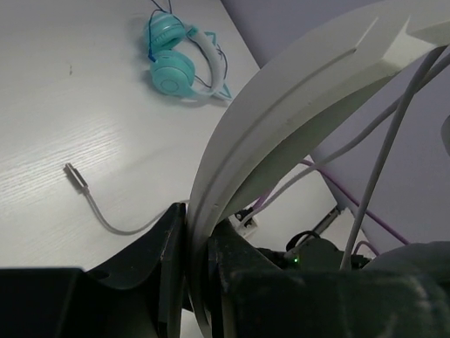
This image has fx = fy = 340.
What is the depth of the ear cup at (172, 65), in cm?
62.0
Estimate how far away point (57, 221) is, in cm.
50.6
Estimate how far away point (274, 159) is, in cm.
11.9
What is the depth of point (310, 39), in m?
0.10
